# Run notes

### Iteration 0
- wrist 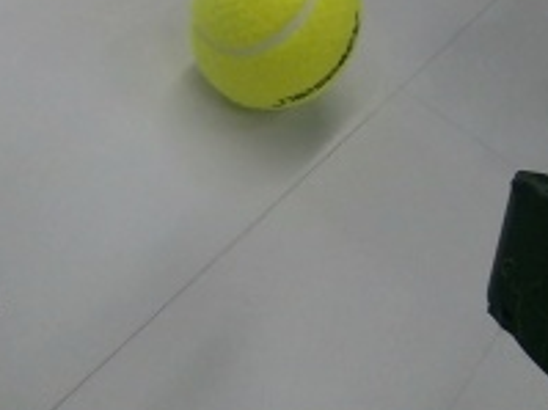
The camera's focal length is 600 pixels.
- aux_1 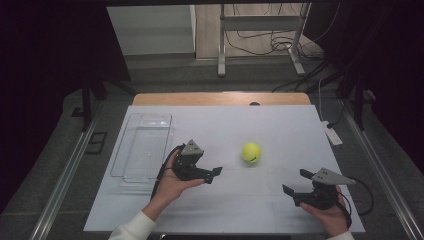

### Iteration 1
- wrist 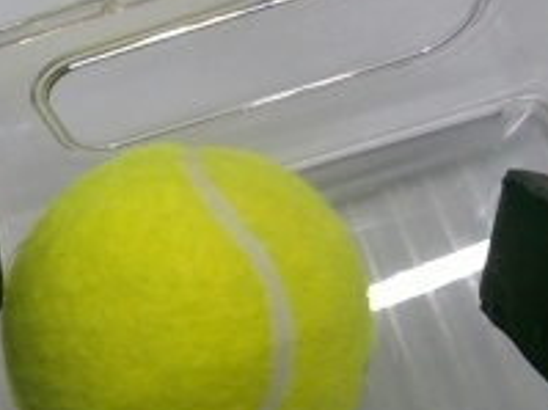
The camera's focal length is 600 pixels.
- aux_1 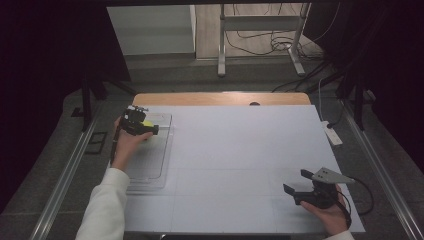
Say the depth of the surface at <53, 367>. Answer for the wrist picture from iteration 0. 6.7 in
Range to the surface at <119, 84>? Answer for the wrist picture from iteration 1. 6.8 in
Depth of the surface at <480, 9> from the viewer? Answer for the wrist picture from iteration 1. 7.0 in
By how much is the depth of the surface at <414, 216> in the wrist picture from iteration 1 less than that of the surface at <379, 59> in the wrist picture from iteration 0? 5.8 in
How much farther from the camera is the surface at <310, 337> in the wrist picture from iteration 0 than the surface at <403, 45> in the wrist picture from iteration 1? 1.1 in
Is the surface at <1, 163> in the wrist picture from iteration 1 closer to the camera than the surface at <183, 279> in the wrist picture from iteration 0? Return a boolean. True
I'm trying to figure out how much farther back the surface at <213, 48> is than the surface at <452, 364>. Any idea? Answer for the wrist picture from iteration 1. 1.5 in
